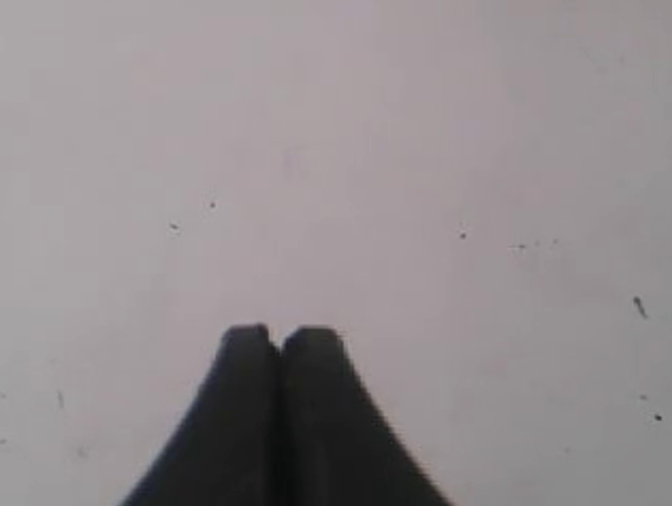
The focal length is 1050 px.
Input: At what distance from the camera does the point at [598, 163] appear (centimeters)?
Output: 36.8 centimeters
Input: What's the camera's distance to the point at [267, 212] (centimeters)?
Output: 33.5 centimeters
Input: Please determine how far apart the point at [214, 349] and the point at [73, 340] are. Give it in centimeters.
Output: 3.9 centimeters
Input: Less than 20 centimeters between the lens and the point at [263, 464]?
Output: yes
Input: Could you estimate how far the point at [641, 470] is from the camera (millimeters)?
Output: 284 millimeters
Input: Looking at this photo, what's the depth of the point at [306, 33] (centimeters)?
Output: 40.8 centimeters
